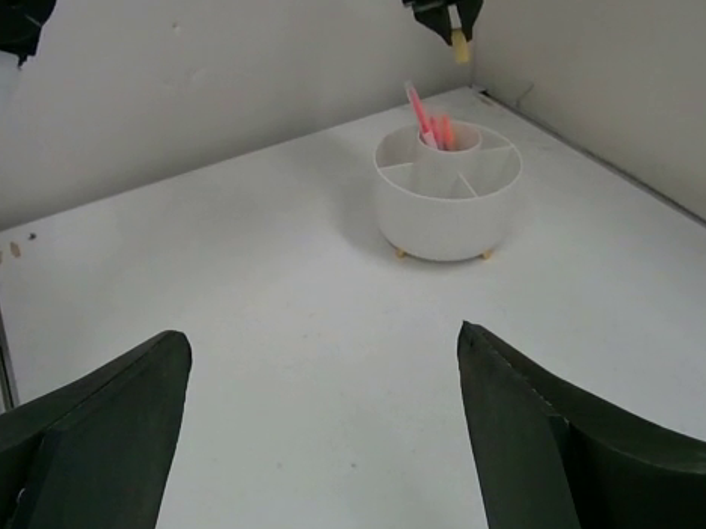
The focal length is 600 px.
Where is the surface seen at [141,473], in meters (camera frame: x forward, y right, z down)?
(0.113, -0.041, 0.040)

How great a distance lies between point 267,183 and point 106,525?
659mm

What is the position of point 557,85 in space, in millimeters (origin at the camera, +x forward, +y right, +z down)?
(814, 279, -245)

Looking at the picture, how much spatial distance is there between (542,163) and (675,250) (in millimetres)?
200

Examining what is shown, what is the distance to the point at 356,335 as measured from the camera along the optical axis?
0.551 meters

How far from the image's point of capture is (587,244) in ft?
2.107

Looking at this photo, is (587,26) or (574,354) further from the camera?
(587,26)

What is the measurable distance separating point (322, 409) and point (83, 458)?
1.352 feet

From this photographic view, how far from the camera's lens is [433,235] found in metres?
0.580

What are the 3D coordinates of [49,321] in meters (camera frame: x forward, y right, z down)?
(0.570, -0.294, 0.055)

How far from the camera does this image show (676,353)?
531 millimetres

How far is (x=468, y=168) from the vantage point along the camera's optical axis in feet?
1.892

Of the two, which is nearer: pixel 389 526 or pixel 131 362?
pixel 131 362

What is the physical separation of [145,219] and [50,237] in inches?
4.16

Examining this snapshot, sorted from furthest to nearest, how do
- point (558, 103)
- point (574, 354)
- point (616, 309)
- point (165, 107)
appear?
point (558, 103), point (165, 107), point (616, 309), point (574, 354)

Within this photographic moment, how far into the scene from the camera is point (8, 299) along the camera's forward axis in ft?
1.947

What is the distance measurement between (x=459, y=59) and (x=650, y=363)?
338mm

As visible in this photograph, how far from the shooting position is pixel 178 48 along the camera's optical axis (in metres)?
0.692

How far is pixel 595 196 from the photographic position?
0.709 meters

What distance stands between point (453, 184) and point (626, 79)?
0.305m

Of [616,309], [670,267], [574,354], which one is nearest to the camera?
[574,354]

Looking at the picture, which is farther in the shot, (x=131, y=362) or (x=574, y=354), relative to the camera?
(x=574, y=354)

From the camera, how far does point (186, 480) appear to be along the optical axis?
44.6 cm
